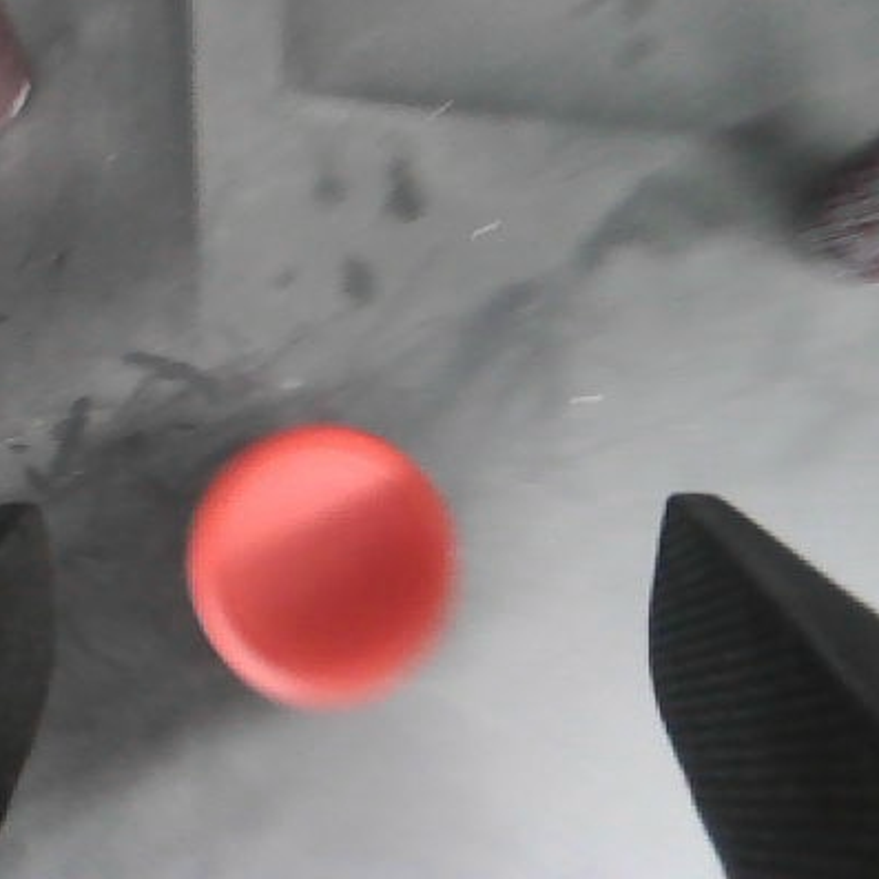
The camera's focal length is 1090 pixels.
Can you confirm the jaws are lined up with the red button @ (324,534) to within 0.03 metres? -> Yep.
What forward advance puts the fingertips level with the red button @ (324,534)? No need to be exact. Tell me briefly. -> 0.04 metres forward.
